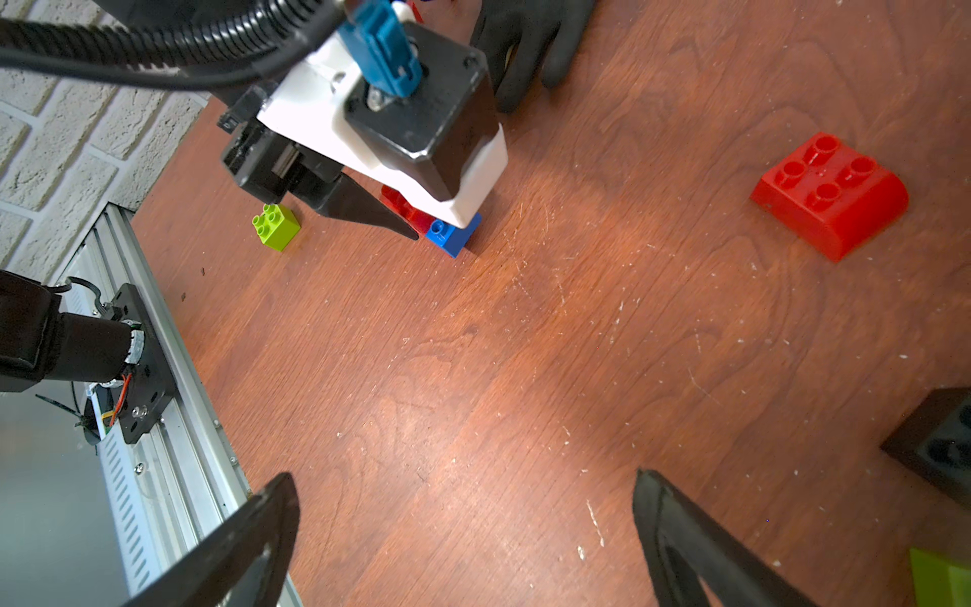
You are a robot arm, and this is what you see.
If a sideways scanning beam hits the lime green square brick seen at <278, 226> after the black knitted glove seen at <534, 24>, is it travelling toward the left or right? left
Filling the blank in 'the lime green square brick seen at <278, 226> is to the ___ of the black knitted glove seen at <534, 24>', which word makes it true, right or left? left
